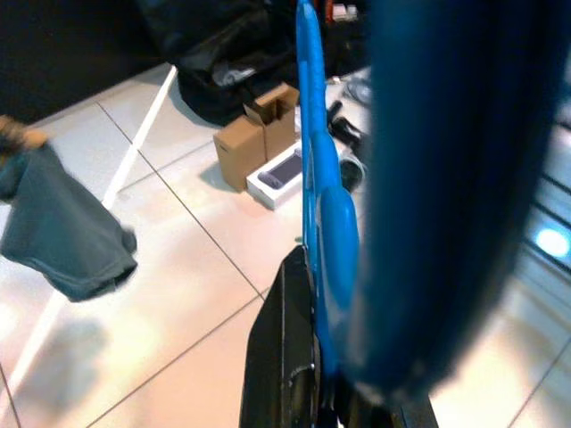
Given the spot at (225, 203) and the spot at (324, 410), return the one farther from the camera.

Looks like the spot at (225, 203).

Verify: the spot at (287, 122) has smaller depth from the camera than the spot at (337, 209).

No

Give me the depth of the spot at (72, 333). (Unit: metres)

The camera is 0.831 metres from the spot at (72, 333).

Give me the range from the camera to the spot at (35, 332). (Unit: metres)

I'd estimate 0.834 metres.

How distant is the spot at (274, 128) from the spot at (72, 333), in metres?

Close to 0.707 metres.

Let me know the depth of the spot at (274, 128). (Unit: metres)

I'd estimate 0.989 metres.

